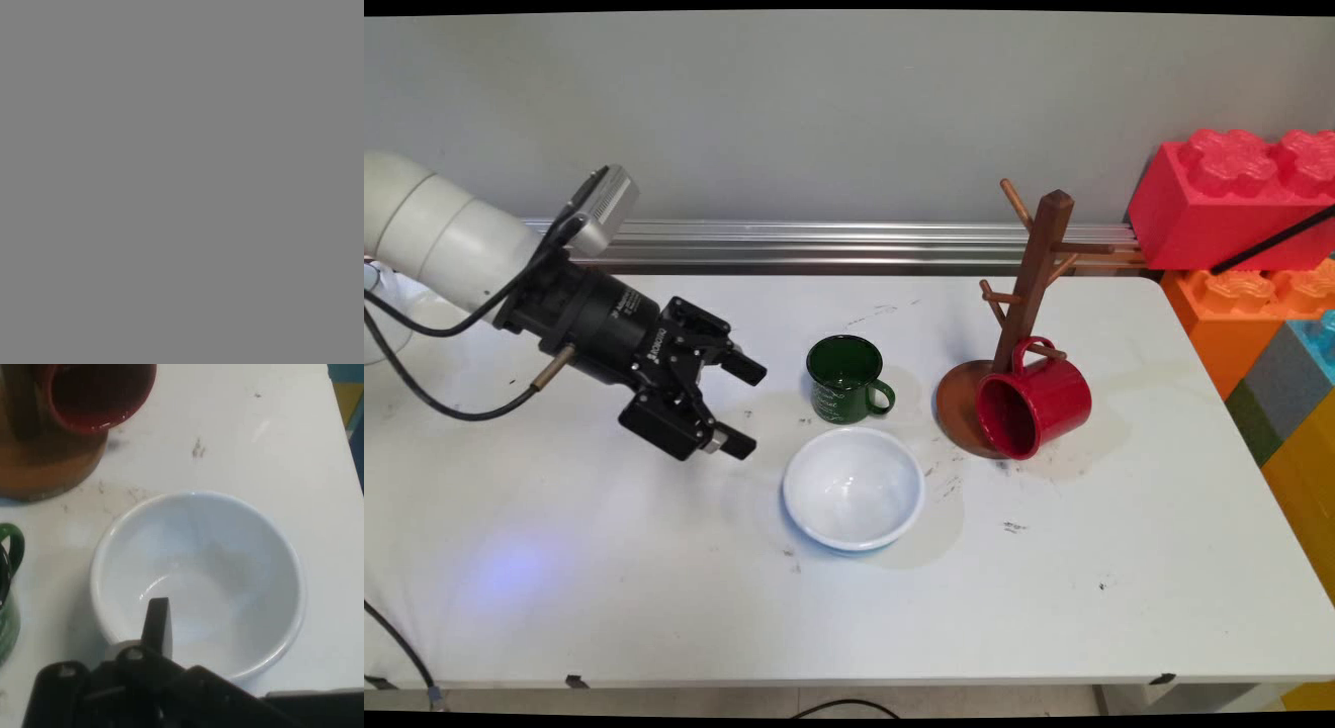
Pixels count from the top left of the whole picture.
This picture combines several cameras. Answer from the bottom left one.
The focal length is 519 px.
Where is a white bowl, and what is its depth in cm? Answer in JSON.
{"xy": [199, 573], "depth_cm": 40.3}
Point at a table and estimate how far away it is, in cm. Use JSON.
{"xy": [256, 418], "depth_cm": 54.1}
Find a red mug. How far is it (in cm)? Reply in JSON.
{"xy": [97, 372], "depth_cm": 49.5}
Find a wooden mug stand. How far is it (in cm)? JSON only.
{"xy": [15, 456], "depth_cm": 46.6}
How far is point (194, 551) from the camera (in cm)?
39.9
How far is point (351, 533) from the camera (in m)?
0.468
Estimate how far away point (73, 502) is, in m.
0.458
